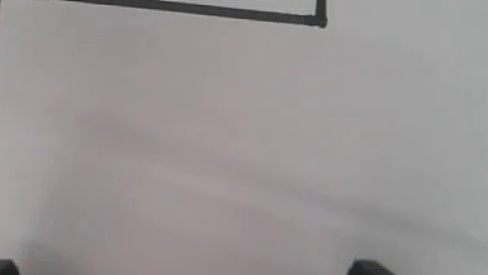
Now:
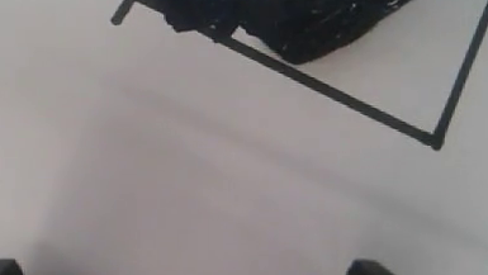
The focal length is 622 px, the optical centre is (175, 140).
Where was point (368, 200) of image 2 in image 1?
[260, 187]
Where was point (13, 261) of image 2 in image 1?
on the gripper
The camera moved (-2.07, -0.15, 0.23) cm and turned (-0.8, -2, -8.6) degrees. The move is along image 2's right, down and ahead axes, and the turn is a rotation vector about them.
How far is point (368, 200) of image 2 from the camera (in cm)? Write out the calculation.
Match in image 1: (260, 187)
Lens distortion: small
Corrected for the turn = (260, 187) rotated by (0.8, 2, 8.6) degrees = (275, 192)
Shift in x = 275 - 368 = -93 px
Pixels from centre = 275 - 175 = 100 px
Depth = (focal length · move right - pixels from centre · move ahead) / shift = (622 · (-2.07) - 100 · 0.23) / (-93) = (-1287.54 - 23) / (-93) = -1310.54 / (-93) = 14.1 cm
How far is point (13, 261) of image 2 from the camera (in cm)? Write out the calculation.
Match in image 1: it moves with the camera, so can't triangulate
Depth ≈ 11.3 cm
